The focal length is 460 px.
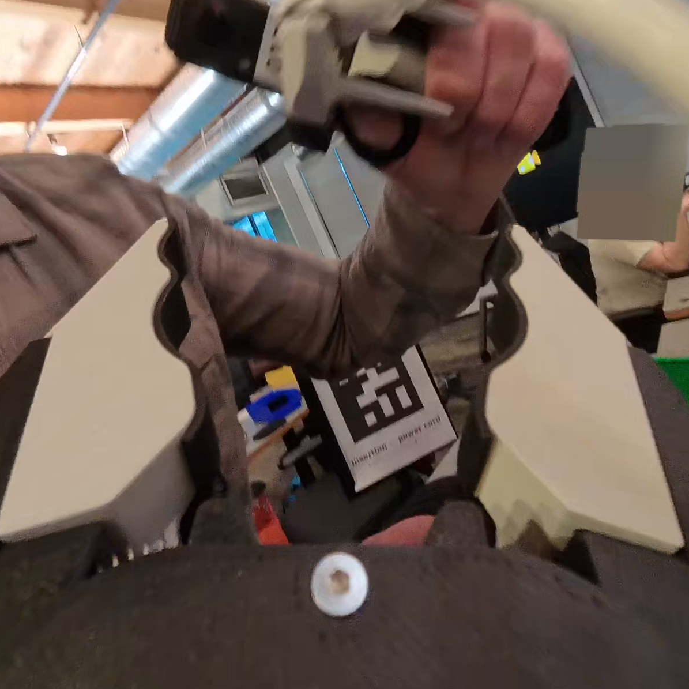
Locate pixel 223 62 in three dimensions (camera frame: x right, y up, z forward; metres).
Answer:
(-0.064, 0.149, 0.221)

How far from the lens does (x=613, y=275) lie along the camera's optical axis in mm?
2067

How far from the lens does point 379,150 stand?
6.85 inches

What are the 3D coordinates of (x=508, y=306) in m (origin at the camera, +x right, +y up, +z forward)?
(0.035, 0.009, 0.099)

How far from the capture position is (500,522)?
0.251ft

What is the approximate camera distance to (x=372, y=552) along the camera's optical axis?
57 millimetres

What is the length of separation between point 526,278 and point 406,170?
14.9cm

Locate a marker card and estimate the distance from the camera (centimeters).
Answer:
(389, 406), 92.1 centimeters

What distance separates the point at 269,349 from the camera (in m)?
0.42

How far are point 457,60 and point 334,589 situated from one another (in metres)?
0.18

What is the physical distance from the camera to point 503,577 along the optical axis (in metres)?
0.06

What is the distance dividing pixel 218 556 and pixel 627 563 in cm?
4.8

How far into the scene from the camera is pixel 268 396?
259.0cm

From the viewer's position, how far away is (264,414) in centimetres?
250.6
